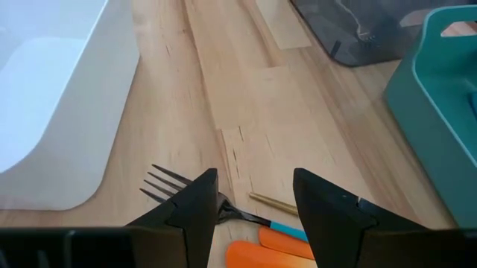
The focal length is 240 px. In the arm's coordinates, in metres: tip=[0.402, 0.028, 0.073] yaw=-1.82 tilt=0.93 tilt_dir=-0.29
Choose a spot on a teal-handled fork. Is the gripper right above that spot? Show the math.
Teal-handled fork: pixel (226, 211)
Going straight down, the gripper lands at: (246, 219)
Error right in the image ≈ -0.014 m
Error up in the image ≈ 0.005 m
Image right, in the arm's axes = (cos(yaw), sin(yaw)) = (cos(-1.82), sin(-1.82)) = (-0.247, -0.969)
Image up, in the arm's axes = (-sin(yaw), cos(yaw)) = (0.969, -0.247)
Move = error right * image right + error up * image up = -0.014 * (-0.247, -0.969) + 0.005 * (0.969, -0.247) = (0.008, 0.012) m
Target = tip + move = (0.402, 0.028) + (0.008, 0.012) = (0.410, 0.040) m
Distance to move = sqrt(0.008^2 + 0.012^2) = 0.014 m
Lined up (within 0.02 m)? 0.014 < 0.02, so yes
